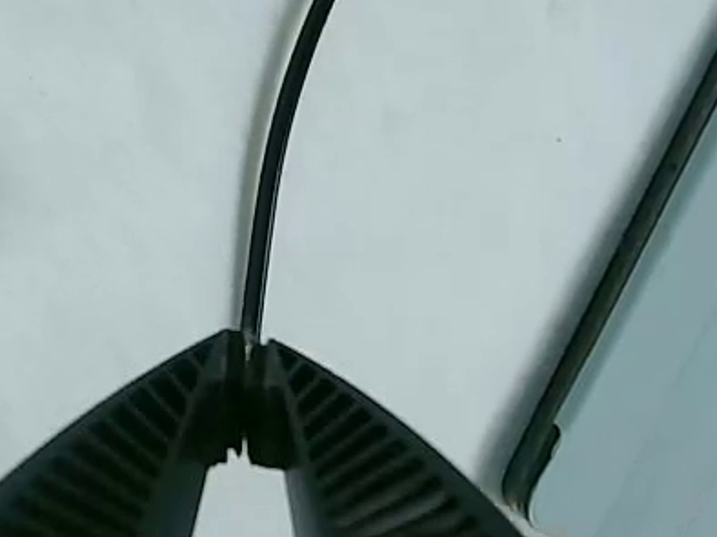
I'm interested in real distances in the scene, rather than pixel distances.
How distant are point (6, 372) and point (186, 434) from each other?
0.070m

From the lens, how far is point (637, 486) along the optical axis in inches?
12.82

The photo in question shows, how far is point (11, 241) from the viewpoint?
150 millimetres

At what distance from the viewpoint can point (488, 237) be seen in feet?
0.822

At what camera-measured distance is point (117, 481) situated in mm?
96

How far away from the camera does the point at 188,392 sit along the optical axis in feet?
0.372

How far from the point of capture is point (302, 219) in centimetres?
19.9

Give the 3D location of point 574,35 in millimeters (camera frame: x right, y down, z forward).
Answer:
(62, -68, 247)

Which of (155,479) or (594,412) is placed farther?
(594,412)

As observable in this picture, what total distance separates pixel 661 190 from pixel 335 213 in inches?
5.61

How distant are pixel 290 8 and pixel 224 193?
0.042 m

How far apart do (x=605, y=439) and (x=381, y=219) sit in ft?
0.460

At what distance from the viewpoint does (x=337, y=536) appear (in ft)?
0.294

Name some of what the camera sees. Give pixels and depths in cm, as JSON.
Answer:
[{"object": "flat grey panel", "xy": [714, 314], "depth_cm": 32.2}]

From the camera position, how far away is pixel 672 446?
0.331 m

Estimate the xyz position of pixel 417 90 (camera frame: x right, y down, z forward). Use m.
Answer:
(0.015, -0.045, 0.211)

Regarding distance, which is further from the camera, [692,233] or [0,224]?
[692,233]

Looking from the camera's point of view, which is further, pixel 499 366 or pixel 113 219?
pixel 499 366
